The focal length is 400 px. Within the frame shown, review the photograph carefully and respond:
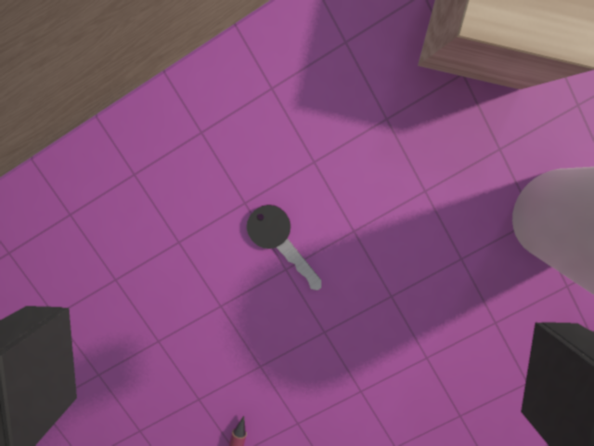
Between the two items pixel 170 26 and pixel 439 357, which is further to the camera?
pixel 170 26

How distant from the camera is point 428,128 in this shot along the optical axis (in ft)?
0.665

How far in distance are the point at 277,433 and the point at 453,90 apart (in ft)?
0.709

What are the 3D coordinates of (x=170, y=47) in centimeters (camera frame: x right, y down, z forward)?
(-30.3, -41.8, 94.8)

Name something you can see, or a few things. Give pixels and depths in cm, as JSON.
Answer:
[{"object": "cube", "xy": [510, 40], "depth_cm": 14.5}, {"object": "key", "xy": [277, 238], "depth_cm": 21.1}]

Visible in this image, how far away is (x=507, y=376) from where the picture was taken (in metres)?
0.227

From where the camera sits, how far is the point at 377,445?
0.238 m

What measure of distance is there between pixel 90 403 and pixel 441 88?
26.5 centimetres

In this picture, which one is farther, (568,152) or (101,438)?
(101,438)

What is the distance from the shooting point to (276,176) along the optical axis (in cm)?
20.9

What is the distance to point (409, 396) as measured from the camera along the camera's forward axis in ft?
0.758

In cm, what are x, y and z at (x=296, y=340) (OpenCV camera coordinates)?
(0.0, 6.7, 22.6)

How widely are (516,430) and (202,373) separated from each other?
188 mm

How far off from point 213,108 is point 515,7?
0.137 m

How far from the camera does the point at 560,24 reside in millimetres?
144

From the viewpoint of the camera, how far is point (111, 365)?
0.232m

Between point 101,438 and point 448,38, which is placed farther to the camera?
point 101,438

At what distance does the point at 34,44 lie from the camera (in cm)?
95.3
